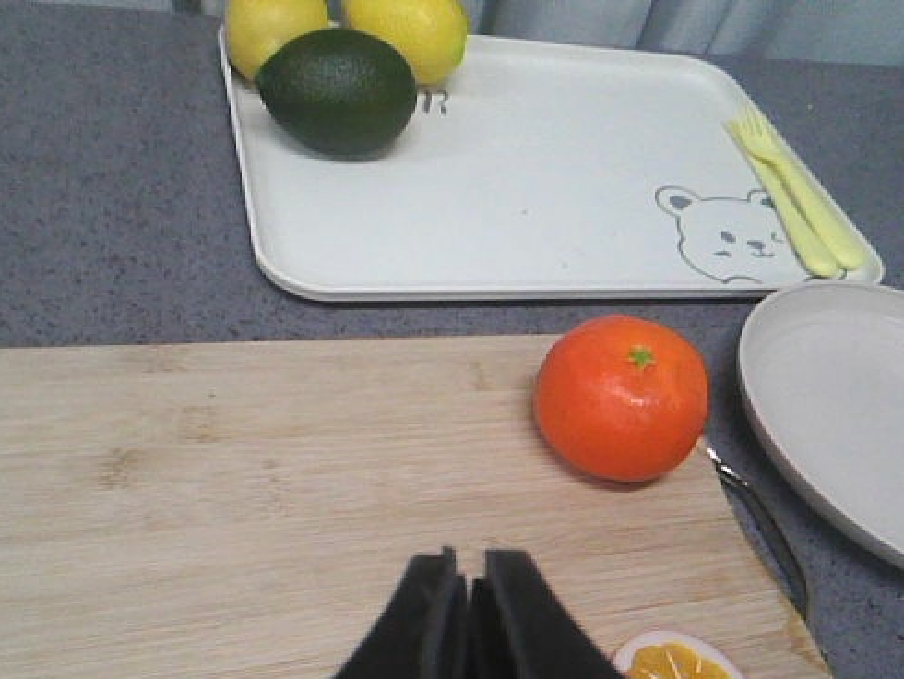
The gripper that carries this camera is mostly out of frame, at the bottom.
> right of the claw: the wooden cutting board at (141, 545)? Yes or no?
no
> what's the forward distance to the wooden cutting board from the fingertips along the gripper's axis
181 mm
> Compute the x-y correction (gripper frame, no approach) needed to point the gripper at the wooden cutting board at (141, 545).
109 mm left and 83 mm down
